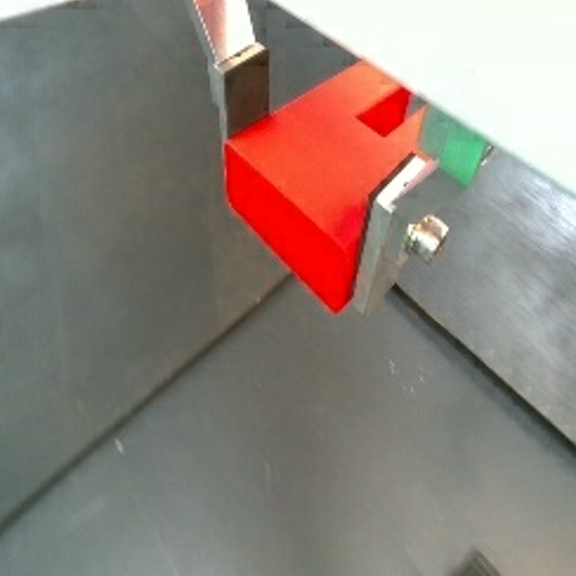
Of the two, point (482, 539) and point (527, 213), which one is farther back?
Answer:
Probably point (527, 213).
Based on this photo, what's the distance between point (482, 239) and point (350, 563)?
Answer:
My estimate is 22.0 centimetres.
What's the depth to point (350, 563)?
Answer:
Its depth is about 23.4 centimetres.
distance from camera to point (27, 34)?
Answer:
I'd say 23.0 centimetres.
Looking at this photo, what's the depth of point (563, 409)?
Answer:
It's roughly 28.0 centimetres from the lens.
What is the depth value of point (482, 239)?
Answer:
I'd estimate 31.5 centimetres.
